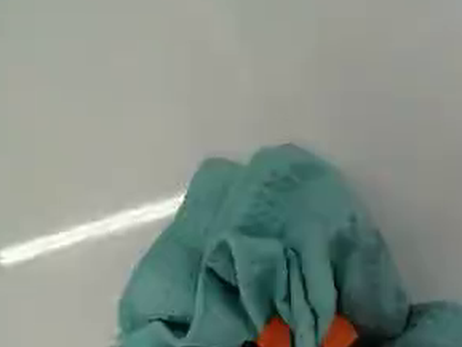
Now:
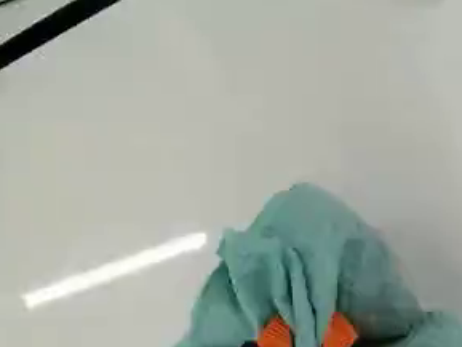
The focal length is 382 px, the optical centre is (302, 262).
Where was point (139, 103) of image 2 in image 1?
[132, 65]
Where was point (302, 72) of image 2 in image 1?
[380, 35]
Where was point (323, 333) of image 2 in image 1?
moved
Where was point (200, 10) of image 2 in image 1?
out of view
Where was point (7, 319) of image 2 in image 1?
out of view
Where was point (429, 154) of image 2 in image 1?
out of view
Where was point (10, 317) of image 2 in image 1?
out of view
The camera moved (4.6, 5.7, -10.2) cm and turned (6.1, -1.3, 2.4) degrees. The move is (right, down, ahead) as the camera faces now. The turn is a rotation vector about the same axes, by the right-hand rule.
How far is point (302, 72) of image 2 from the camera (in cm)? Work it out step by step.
Match in image 1: (380, 35)
Lens distortion: small
With the camera's turn undone = (380, 35) rotated by (-6.1, 1.3, -2.4) degrees = (376, 83)
Disparity in x = 376 - 302 = 74 px
Pixels from centre = 376 - 302 = 74 px
Depth = (focal length * move right - pixels from centre * move ahead) / disparity = (382 * 4.6 - 74 * (-10.2)) / 74 = (1757.2 - (-754.8)) / 74 = 2512 / 74 = 33.9 cm
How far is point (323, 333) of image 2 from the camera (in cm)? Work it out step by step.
Match in image 1: it moved, so can't triangulate
Depth ≈ 13.9 cm
